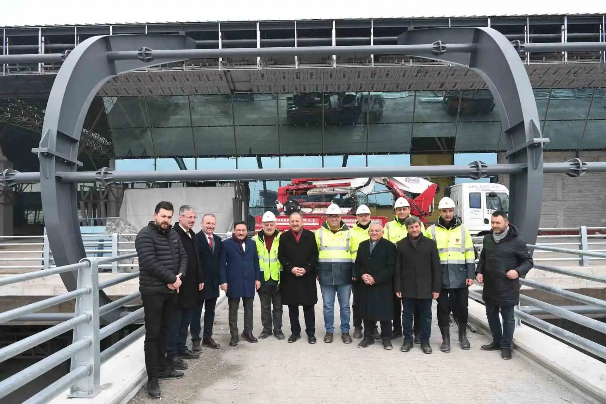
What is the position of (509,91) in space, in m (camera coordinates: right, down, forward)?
(2.49, -1.34, 5.04)

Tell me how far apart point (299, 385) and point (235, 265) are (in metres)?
2.04

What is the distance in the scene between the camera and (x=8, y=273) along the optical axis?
12477mm

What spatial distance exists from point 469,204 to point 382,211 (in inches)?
154

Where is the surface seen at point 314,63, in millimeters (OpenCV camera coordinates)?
(484, -5627, 16969)

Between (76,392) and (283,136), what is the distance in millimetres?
16905

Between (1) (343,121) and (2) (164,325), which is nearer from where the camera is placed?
(2) (164,325)

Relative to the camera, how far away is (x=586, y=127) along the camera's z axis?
19.9 metres

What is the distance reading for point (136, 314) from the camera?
4656 mm

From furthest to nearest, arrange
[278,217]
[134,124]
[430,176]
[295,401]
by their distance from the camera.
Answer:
[134,124], [278,217], [430,176], [295,401]

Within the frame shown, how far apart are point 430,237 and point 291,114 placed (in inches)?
578

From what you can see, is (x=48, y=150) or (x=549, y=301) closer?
(x=48, y=150)

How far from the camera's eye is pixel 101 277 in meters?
11.0

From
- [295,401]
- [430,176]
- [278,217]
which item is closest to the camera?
[295,401]

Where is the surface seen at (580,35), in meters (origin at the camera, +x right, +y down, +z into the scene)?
(10.49, -6.31, 15.78)

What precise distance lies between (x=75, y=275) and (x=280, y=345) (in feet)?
8.70

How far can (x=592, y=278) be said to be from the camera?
3.84 m

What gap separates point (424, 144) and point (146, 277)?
1781 centimetres

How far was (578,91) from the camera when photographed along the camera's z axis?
1938cm

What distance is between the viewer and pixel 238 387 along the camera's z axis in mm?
4133

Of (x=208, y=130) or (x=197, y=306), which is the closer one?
(x=197, y=306)

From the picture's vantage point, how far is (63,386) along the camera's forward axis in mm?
3182

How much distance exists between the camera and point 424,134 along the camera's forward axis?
19734 mm
